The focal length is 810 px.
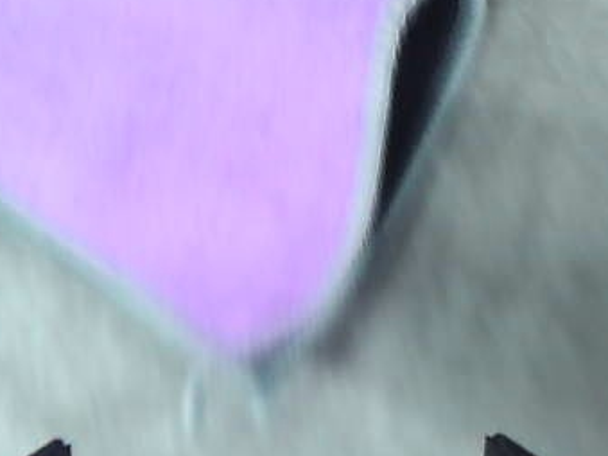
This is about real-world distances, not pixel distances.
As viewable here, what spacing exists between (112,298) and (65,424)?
4.6 cm

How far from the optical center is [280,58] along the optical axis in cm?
20.9

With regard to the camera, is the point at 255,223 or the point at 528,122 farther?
the point at 255,223

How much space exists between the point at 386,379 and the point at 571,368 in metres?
0.043

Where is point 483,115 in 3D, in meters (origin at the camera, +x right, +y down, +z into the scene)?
(0.040, -0.025, 0.184)

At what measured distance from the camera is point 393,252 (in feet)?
0.635

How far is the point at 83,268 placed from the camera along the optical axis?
0.837 feet

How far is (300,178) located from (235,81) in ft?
0.129

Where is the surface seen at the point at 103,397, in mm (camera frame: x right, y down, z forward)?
(-64, 54, 253)

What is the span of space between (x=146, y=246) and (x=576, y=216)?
124 millimetres

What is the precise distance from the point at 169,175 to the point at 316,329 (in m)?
0.070

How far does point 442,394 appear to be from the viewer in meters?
0.179

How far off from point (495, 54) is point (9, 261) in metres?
0.194

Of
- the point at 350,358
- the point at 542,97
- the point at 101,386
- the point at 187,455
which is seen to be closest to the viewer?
the point at 542,97

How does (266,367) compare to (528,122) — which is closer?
(528,122)

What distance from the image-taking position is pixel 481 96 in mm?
185

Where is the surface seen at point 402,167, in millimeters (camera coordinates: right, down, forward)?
(23, -14, 194)

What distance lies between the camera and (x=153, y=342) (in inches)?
9.55

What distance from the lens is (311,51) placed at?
20.0cm

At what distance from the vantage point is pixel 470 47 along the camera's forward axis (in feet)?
0.619

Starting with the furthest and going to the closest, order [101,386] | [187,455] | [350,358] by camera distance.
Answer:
1. [101,386]
2. [187,455]
3. [350,358]

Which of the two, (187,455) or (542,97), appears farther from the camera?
(187,455)

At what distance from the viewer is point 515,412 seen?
6.60 inches
